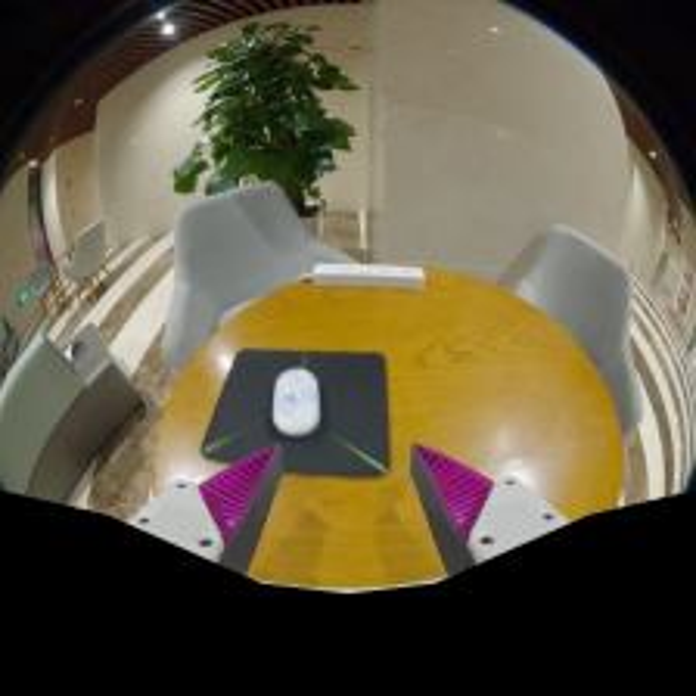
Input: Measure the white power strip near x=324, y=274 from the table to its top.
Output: ~3.0 cm.
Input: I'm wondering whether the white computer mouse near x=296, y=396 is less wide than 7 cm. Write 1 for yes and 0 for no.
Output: 1
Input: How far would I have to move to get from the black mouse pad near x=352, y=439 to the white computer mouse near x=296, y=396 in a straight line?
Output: ~9.0 cm.
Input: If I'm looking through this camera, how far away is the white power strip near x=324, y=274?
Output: ~55.8 cm.
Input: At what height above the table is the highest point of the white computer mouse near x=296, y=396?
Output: ~2.9 cm.
